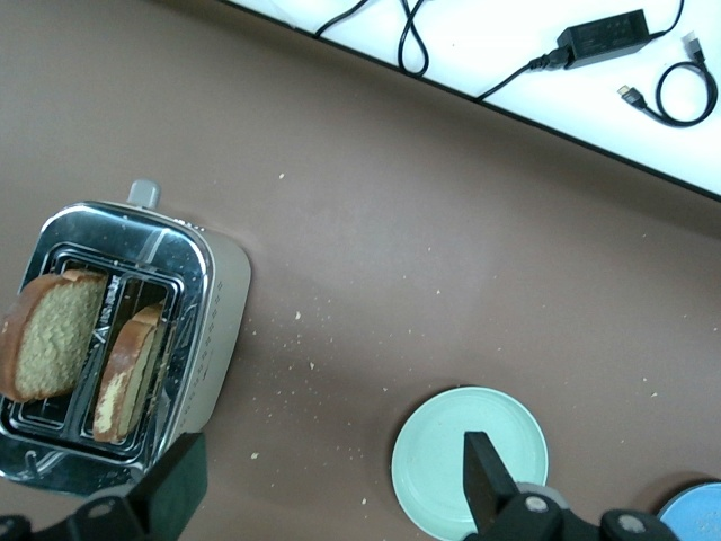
The point at x=608, y=254 has a depth from the camera of 578 mm.
The distance from the camera to the point at x=167, y=400 comes out to 367 mm.
The photo places the point at x=508, y=251 at a depth of 570 mm.
The camera sees the point at x=132, y=78 at a depth of 541 mm.
Between the point at x=132, y=78 and the point at x=508, y=251, the distance is 526 mm.
Measured from the camera, the point at x=504, y=488 is 114 mm away.
The distance from the camera to the point at x=121, y=273 is 365 mm.
